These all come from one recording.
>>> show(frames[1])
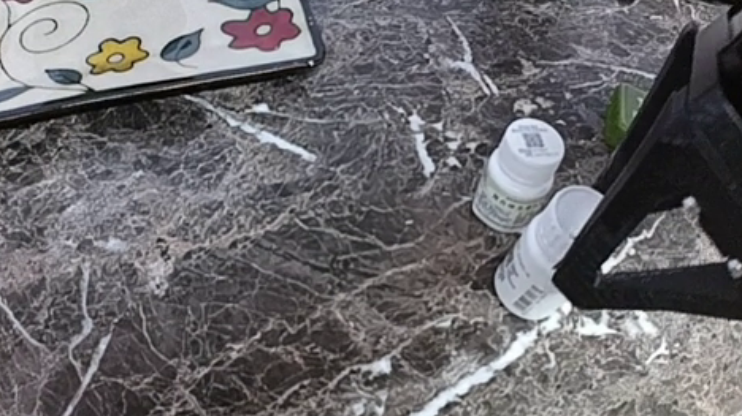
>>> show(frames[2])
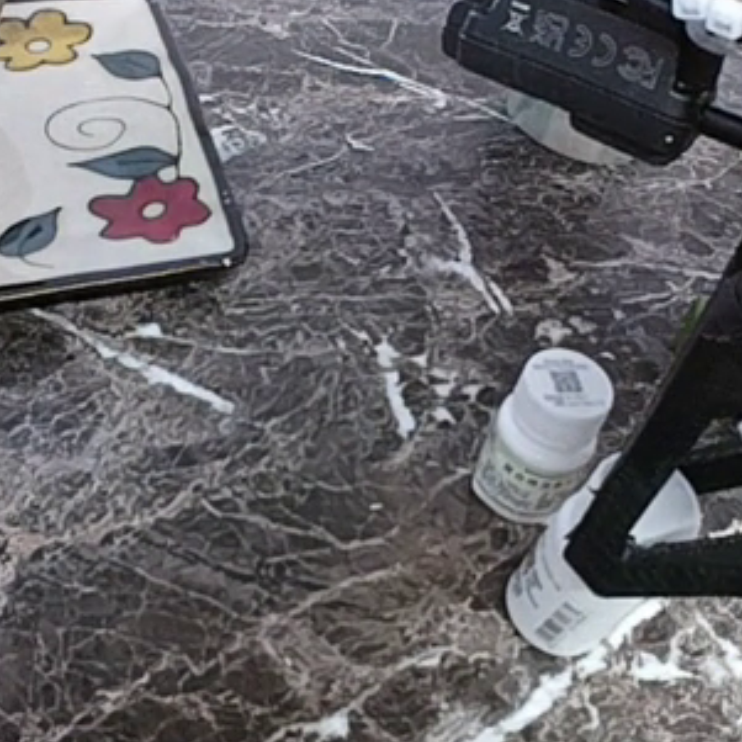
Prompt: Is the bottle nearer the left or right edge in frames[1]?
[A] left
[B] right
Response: B

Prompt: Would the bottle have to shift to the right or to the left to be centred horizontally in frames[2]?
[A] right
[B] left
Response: B

